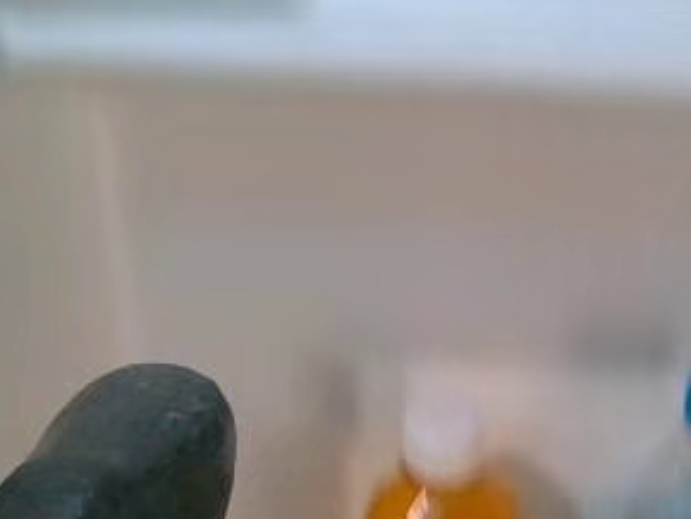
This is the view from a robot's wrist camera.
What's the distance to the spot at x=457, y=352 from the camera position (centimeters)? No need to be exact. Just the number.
35

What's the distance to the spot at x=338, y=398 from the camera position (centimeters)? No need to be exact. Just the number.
36

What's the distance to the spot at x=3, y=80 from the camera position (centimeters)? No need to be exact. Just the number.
27

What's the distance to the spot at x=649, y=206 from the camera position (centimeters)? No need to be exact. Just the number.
32

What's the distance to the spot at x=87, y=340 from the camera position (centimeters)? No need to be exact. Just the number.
33

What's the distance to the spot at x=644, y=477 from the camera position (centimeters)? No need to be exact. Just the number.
31

